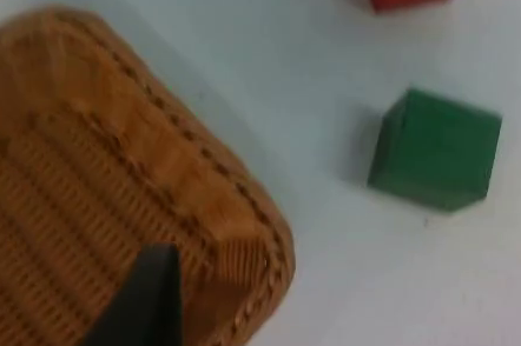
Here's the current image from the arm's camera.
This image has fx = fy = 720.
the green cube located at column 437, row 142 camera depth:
37.0 cm.
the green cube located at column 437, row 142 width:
6.1 cm.
